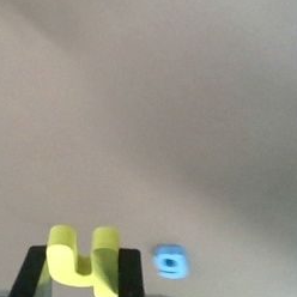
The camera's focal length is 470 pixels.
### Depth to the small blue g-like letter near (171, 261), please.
About 15 in.

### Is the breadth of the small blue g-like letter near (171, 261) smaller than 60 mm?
Yes.

